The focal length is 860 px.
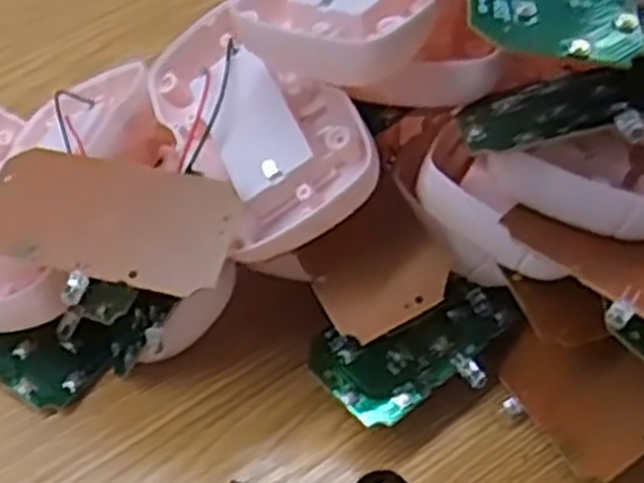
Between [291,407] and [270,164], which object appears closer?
[270,164]

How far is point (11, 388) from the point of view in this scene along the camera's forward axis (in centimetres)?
27.4

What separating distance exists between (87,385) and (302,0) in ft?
0.461

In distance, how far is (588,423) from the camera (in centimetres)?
25.8

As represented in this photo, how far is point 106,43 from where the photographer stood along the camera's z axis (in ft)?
1.281

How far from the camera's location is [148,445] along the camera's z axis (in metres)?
0.270

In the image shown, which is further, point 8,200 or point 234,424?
point 234,424

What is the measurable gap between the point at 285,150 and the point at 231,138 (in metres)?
0.022

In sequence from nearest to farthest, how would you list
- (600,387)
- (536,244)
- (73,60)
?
(536,244), (600,387), (73,60)

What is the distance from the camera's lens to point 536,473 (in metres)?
0.271

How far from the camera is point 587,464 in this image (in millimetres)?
254

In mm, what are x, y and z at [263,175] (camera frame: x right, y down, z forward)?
(-17, -19, 249)

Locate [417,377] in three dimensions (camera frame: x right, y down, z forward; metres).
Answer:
(0.029, 0.042, 0.269)

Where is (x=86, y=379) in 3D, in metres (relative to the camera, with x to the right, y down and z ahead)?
(-0.078, 0.046, 0.279)

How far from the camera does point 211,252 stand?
23.0 cm

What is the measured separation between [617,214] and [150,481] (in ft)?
0.510

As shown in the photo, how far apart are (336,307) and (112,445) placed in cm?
8.5

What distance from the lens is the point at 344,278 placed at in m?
0.260

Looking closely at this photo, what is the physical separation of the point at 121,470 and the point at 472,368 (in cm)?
11.2

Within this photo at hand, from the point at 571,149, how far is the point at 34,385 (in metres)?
0.180

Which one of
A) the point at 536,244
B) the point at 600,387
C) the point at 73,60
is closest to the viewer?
the point at 536,244

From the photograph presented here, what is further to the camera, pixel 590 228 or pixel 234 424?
pixel 234 424

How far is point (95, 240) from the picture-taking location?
0.760 ft
